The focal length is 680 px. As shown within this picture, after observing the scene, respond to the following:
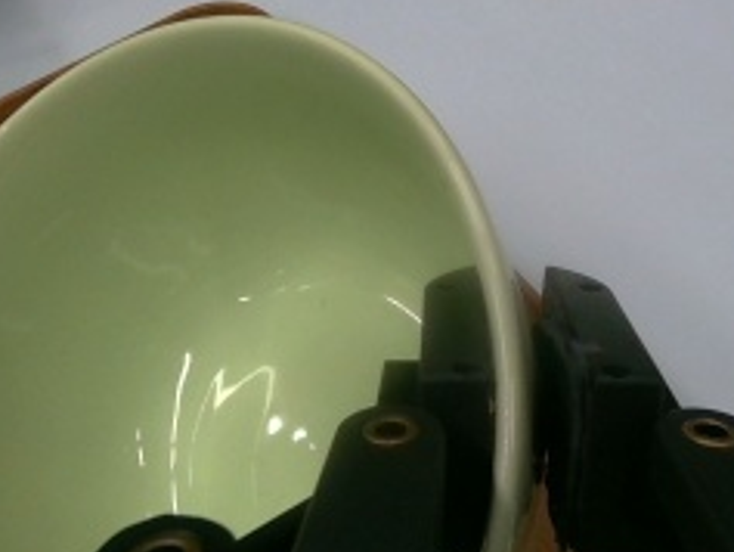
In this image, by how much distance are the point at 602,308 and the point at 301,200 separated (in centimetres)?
9.4

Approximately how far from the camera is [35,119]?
14.8cm

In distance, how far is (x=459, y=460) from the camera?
0.08 metres

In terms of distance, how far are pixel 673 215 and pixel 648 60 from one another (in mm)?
87

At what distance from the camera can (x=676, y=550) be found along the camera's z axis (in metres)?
0.06

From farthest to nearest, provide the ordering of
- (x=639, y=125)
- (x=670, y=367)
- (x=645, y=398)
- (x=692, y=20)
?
(x=692, y=20)
(x=639, y=125)
(x=670, y=367)
(x=645, y=398)

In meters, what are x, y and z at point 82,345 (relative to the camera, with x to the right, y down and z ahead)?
(-0.070, 0.017, 0.175)

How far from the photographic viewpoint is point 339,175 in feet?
0.51

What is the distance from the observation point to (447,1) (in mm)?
334

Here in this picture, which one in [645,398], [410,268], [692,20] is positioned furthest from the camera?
[692,20]

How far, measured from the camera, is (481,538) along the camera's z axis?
7.5cm

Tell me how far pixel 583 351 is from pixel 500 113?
0.749 ft

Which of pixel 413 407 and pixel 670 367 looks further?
pixel 670 367

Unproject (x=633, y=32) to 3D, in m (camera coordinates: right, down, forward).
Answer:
(0.124, -0.114, 0.304)

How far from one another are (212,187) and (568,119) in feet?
0.56

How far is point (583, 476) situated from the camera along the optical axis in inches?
2.85

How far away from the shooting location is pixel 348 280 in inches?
6.73

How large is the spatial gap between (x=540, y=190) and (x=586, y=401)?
0.20 meters

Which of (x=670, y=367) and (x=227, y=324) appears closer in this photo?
(x=227, y=324)

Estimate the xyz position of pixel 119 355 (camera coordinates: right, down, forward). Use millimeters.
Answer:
(-62, 20, 178)

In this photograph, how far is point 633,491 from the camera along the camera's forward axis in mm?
72

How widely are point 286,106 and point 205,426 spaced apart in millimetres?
85

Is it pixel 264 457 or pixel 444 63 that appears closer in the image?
pixel 264 457
